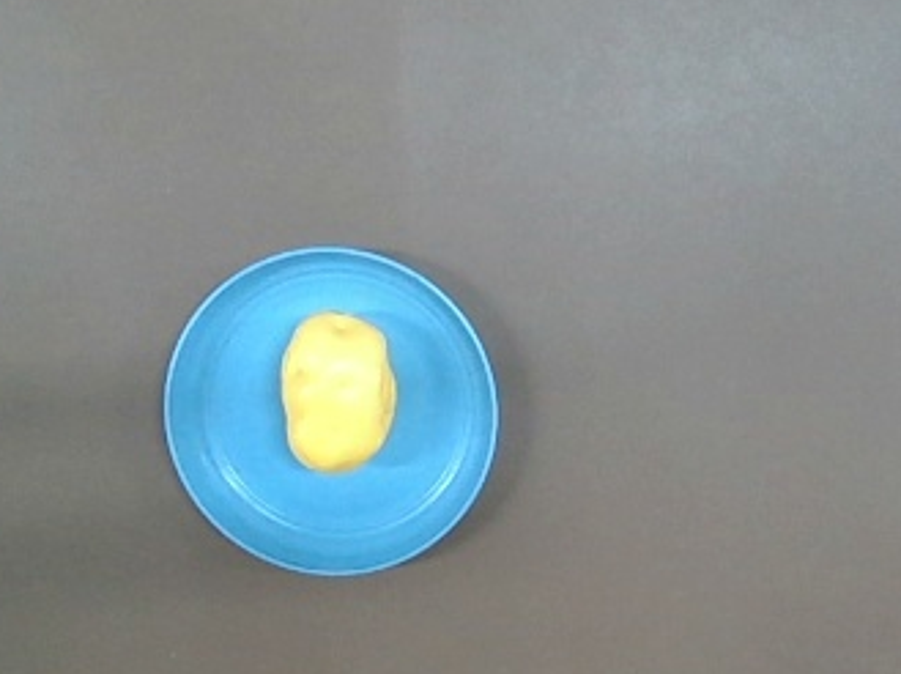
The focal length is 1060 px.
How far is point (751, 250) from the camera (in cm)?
63.7
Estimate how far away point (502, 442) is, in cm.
65.6
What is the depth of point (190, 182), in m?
0.635
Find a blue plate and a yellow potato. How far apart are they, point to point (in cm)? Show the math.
Blue plate: pixel (360, 521), depth ~ 65.0 cm
Yellow potato: pixel (338, 379), depth ~ 59.1 cm
Difference across the image ~ 8.9 cm
Depth difference = 65.0 - 59.1 = 5.9 cm
Total distance = sqrt(difference across the image**2 + depth difference**2) = sqrt(8.9**2 + 5.9**2) = 10.7 cm
